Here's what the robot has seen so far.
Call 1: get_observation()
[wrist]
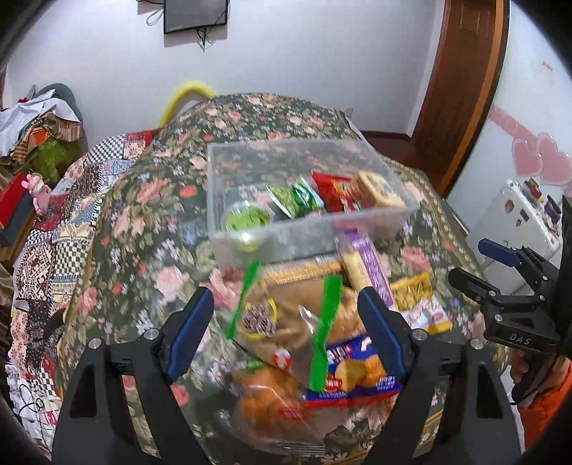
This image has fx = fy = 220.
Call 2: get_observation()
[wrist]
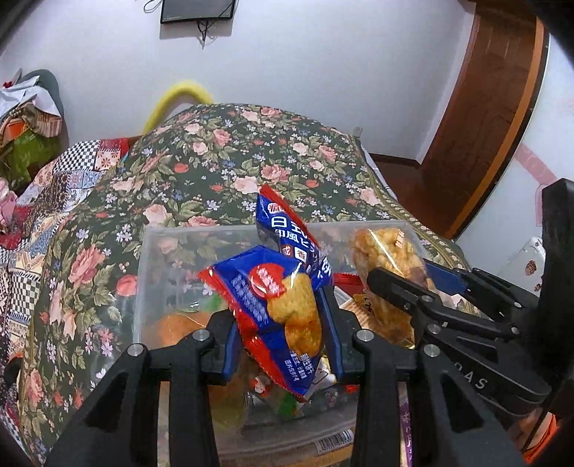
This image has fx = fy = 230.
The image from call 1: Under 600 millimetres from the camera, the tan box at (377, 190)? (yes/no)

yes

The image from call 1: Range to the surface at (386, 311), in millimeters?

83

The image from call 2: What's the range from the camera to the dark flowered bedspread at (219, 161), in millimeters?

425

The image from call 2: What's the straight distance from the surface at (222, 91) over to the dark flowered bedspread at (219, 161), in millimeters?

1034

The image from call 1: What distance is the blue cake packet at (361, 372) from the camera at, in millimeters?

130

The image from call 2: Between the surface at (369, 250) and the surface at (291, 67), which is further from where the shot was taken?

surface at (291, 67)

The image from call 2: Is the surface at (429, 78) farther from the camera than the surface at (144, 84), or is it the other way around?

surface at (429, 78)

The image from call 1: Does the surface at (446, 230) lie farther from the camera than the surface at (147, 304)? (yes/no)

yes

